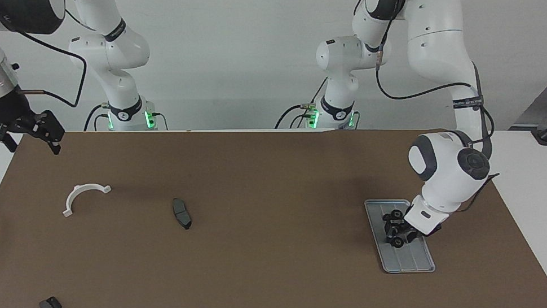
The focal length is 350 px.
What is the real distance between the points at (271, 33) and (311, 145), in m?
0.715
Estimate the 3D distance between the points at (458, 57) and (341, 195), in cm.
47.3
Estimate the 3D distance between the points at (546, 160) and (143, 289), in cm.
140.4
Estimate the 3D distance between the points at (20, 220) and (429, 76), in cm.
114.4
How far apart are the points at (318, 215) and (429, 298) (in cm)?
35.8
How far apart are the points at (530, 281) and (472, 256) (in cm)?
15.0
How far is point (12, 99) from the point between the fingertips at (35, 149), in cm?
15.8
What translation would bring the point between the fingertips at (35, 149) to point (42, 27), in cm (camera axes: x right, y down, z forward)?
11.3, -16.6, -17.8
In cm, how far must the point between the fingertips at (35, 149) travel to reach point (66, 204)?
34.4
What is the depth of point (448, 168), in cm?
72.3
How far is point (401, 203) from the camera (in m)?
1.067
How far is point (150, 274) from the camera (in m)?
0.922
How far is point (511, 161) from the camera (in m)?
1.192
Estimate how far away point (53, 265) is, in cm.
93.0
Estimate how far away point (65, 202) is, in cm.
103.9
